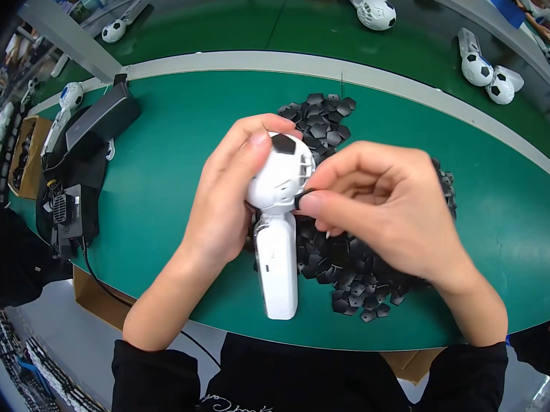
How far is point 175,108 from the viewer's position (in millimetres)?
280

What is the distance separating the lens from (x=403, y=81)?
0.847 ft

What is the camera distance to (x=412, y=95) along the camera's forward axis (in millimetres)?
251

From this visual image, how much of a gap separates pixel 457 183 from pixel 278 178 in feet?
0.844

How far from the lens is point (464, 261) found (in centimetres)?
11.1

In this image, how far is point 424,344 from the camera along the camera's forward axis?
21.6 cm

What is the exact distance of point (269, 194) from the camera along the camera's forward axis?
150 millimetres

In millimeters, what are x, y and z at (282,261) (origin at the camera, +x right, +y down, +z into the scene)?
(6, 45, 179)

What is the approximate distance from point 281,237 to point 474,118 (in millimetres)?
360

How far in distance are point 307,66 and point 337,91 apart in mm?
57

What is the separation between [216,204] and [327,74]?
0.795ft

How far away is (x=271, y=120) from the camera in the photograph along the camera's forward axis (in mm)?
151

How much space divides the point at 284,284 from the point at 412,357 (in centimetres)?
98.5

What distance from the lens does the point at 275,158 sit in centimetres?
14.6

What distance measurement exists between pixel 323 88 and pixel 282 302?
0.257m

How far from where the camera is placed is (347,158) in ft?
0.408

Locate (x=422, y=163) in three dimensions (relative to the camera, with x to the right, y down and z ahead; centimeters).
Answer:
(8.2, -2.5, 10.6)

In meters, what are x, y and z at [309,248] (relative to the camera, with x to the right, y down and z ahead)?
(0.036, 0.044, 0.234)
